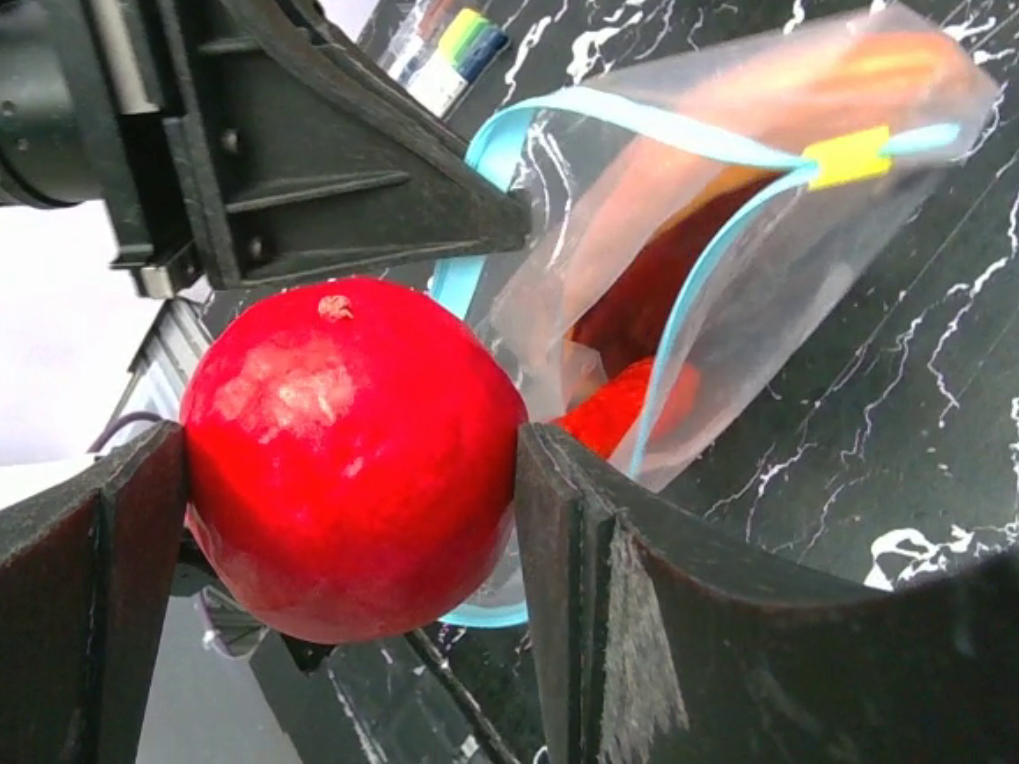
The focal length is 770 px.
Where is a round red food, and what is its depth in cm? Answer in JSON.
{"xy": [351, 416], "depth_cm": 12.8}
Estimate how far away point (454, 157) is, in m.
0.200
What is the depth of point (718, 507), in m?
0.363
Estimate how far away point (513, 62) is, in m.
0.540
